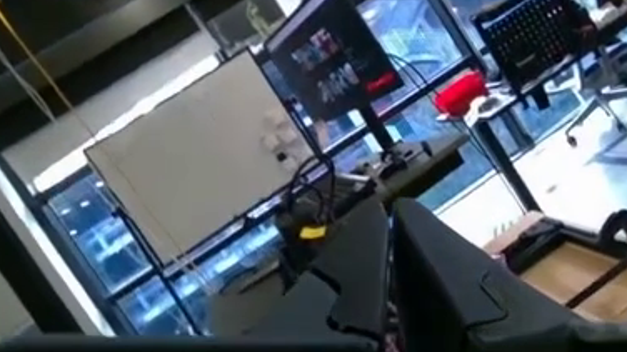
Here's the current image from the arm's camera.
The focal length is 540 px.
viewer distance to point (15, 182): 367cm.
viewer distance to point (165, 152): 345cm.
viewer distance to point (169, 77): 375cm.
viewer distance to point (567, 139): 386cm.
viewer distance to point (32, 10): 356cm.
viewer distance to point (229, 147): 345cm.
